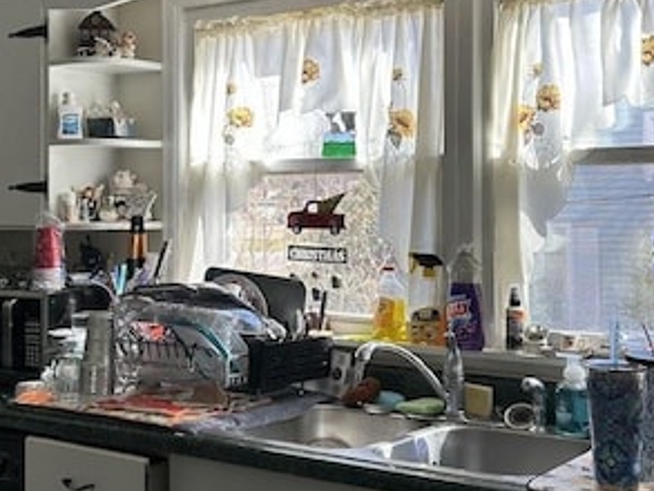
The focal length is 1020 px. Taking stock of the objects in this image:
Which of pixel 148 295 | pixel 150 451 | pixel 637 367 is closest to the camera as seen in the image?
pixel 637 367

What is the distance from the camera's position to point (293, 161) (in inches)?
119

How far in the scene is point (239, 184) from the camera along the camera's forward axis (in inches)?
122

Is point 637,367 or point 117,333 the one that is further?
point 117,333

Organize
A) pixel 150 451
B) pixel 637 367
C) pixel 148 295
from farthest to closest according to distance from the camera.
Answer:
pixel 148 295 > pixel 150 451 > pixel 637 367

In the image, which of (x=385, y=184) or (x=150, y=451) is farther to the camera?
(x=385, y=184)

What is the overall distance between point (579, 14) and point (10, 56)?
181cm

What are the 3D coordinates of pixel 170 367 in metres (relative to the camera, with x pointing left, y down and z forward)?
(0.41, 0.31, 2.63)

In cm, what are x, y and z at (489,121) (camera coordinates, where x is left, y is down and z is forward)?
(-42, -32, 266)

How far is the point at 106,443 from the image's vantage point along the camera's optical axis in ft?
7.80

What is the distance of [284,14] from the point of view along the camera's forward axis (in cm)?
301

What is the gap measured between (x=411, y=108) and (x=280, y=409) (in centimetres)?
90

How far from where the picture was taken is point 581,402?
2312mm

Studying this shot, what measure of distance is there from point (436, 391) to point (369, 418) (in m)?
0.18

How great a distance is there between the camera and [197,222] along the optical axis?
3.21m

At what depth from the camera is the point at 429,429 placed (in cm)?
242

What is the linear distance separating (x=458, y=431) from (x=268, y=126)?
3.70ft

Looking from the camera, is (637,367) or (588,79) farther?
(588,79)

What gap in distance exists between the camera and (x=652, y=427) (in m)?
1.89

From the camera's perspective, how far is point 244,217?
3.13m

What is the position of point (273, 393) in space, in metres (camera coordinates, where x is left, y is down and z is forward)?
(0.14, 0.38, 2.63)

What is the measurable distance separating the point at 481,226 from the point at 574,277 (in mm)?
264

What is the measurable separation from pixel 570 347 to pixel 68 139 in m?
1.61
